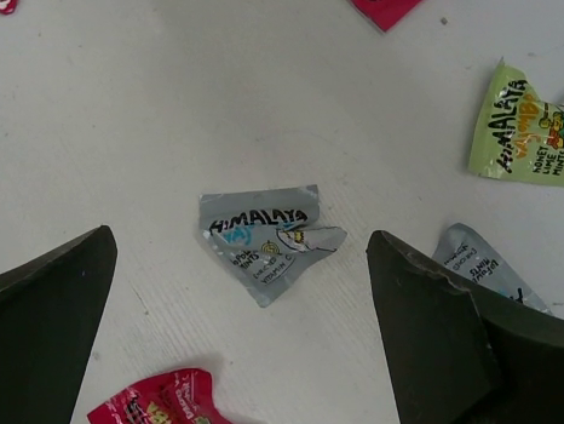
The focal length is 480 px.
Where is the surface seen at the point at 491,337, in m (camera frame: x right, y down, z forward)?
(0.033, 0.020, 0.077)

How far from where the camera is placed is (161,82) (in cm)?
37.6

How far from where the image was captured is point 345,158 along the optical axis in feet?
1.211

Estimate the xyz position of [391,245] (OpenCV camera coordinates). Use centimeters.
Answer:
(3.0, 0.9, 13.0)

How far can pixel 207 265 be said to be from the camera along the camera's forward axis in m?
0.358

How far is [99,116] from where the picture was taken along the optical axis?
372mm

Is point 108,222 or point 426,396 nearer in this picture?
point 426,396

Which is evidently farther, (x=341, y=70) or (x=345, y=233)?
(x=341, y=70)

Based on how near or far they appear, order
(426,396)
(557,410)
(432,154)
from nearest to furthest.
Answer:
(557,410) < (426,396) < (432,154)

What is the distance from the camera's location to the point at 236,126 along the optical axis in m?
0.372

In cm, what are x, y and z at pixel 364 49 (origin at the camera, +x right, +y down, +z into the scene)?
(6.7, -13.2, 38.1)

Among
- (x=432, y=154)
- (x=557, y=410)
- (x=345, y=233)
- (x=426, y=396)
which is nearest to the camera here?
(x=557, y=410)

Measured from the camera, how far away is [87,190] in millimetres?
364

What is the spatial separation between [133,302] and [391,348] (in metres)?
0.266

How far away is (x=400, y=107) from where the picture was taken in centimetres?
37.5

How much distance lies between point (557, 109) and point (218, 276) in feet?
0.924

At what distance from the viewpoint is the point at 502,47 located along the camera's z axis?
0.382 m

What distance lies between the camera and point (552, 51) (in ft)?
1.253

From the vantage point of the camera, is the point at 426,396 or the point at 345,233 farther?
the point at 345,233

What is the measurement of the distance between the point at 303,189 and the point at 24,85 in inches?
9.63

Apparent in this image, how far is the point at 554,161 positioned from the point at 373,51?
16.1cm

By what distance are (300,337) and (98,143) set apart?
0.712 feet

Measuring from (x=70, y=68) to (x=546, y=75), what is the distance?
1.264 feet
